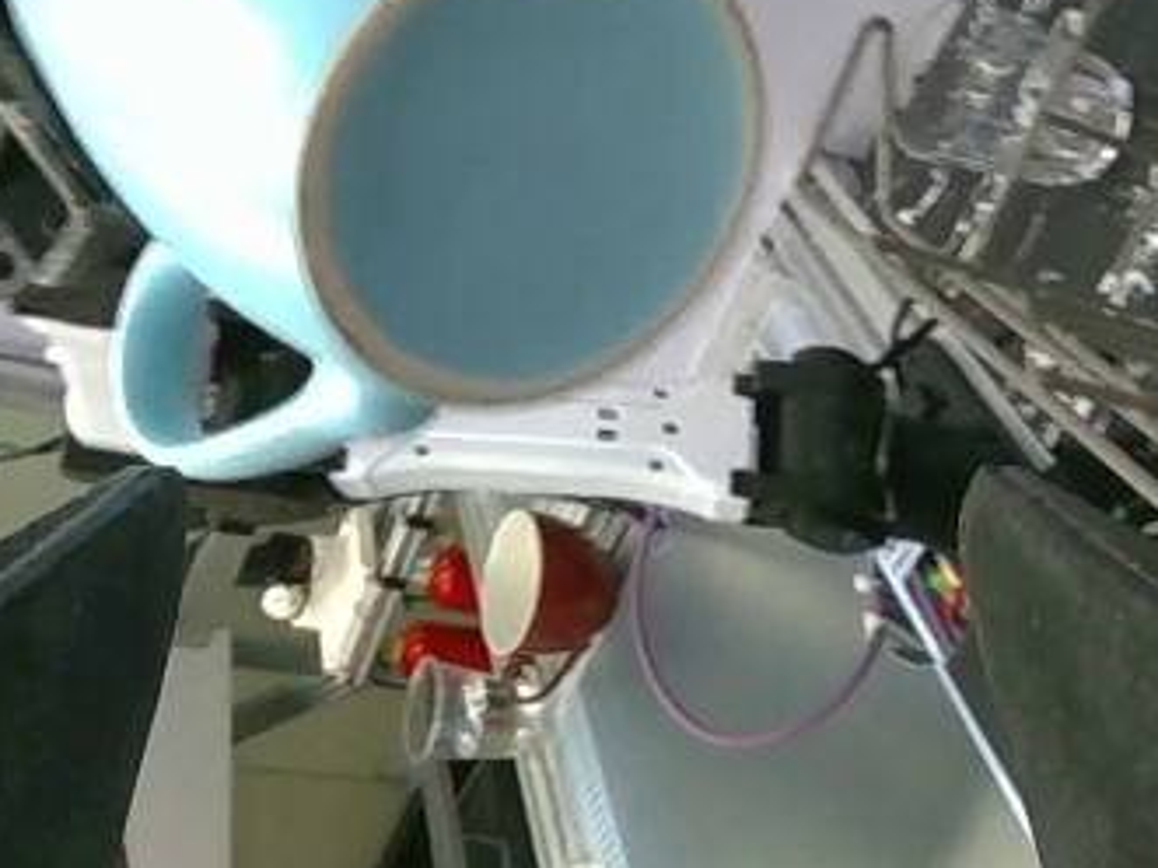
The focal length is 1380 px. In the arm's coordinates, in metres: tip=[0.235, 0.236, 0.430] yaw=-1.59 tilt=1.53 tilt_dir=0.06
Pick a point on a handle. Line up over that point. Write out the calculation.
Handle: at (148, 320)
Spot straight below the gripper: right of the image
Gap right in the image ≈ -0.067 m
Gap up in the image ≈ 0.050 m
Image right, in the arm's axes = (cos(yaw), sin(yaw)) = (cos(-1.59), sin(-1.59)) = (-0.019, -1.000)
Image up, in the arm's axes = (-sin(yaw), cos(yaw)) = (1.000, -0.019)
Move = gap right · image right + gap up · image up = -0.067 · (-0.019, -1.000) + 0.050 · (1.000, -0.019) = (0.051, 0.066) m
Goal = tip + move = (0.235, 0.236) + (0.051, 0.066) = (0.286, 0.302) m
Distance to move = √(0.051² + 0.066²) = 0.083 m
Already lined up (within 0.02 m)? 0.083 ≥ 0.02, so no
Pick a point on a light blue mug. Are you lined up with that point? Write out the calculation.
Light blue mug: at (383, 40)
Spot straight below the gripper: right of the image
Gap right in the image ≈ 0.032 m, ignoring height (the point only appears left of the landing spot because of the viewpoint)
Gap up in the image ≈ 0.023 m
Image right, in the arm's axes = (cos(yaw), sin(yaw)) = (cos(-1.59), sin(-1.59)) = (-0.019, -1.000)
Image up, in the arm's axes = (-sin(yaw), cos(yaw)) = (1.000, -0.019)
Move = gap right · image right + gap up · image up = 0.032 · (-0.019, -1.000) + 0.023 · (1.000, -0.019) = (0.022, -0.032) m
Goal = tip + move = (0.235, 0.236) + (0.022, -0.032) = (0.257, 0.204) m
Distance to move = √(0.022² + (-0.032)²) = 0.039 m
Lined up (within 0.02 m)? 0.039 ≥ 0.02, so no
